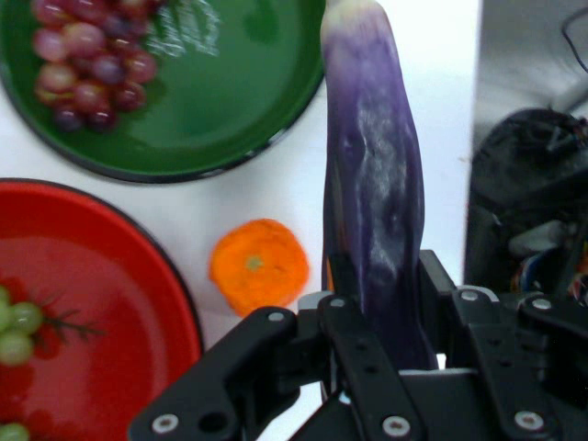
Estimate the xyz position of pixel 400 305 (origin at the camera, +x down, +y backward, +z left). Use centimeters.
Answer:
(2.8, -18.2, -3.5)

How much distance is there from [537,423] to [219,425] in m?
0.056

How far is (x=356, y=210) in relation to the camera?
0.184 metres

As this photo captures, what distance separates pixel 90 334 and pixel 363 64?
256 millimetres

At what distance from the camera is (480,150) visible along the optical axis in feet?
2.643

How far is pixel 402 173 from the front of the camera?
18.7cm

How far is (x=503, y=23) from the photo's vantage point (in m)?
0.970

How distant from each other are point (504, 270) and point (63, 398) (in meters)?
0.612

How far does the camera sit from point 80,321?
354mm

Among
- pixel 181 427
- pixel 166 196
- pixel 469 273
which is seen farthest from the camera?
pixel 469 273

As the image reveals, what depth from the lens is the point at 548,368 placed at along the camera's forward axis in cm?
14.7

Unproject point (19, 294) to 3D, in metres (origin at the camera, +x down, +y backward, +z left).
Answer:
(0.047, -0.354, 0.173)

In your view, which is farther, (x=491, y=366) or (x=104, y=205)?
(x=104, y=205)

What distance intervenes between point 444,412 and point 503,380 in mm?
13

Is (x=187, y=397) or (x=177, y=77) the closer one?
(x=187, y=397)

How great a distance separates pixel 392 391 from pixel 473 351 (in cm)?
2.6

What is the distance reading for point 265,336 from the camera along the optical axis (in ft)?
0.442

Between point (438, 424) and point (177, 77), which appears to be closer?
point (438, 424)

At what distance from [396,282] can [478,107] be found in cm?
83.5

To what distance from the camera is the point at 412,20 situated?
39.4 centimetres

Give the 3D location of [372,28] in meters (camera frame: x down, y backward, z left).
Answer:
(-0.065, -0.191, -0.027)

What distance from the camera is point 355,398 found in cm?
10.1

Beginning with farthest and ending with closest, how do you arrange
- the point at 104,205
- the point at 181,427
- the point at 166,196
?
the point at 166,196 → the point at 104,205 → the point at 181,427
